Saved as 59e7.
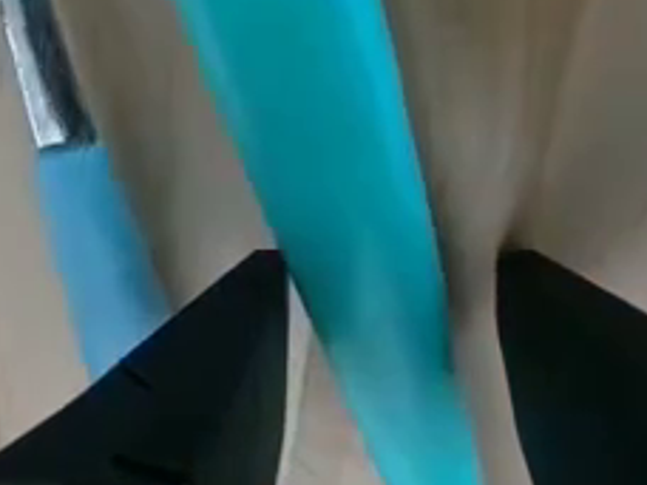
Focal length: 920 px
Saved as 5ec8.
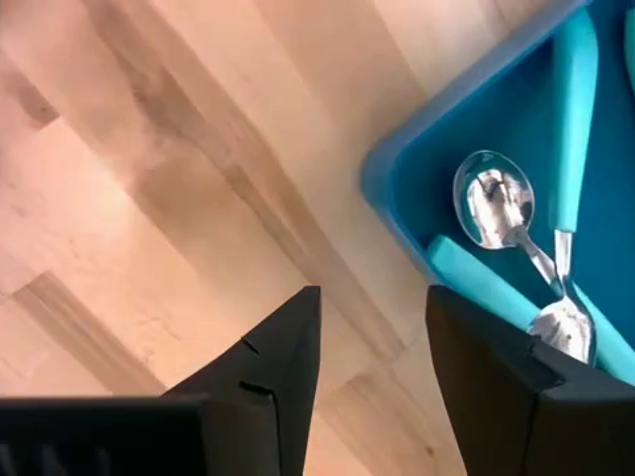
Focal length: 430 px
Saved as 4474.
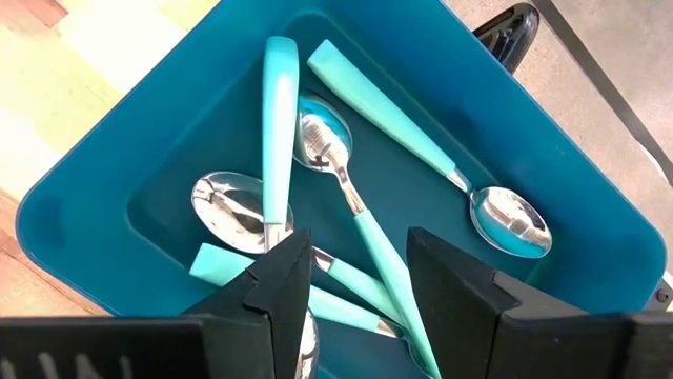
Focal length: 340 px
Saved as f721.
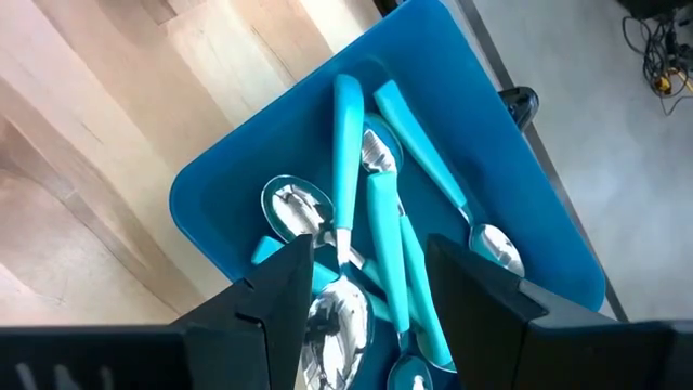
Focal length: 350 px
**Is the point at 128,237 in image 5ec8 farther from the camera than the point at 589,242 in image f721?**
No

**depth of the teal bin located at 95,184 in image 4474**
Around 14.9 cm

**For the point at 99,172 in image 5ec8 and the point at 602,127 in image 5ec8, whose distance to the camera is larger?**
The point at 602,127 in image 5ec8

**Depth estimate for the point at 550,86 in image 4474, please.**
Around 132.8 cm

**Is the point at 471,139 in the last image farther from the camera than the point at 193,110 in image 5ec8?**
Yes

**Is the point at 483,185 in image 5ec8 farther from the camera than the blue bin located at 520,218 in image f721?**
No

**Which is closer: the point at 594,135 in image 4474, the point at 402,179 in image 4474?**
The point at 402,179 in image 4474

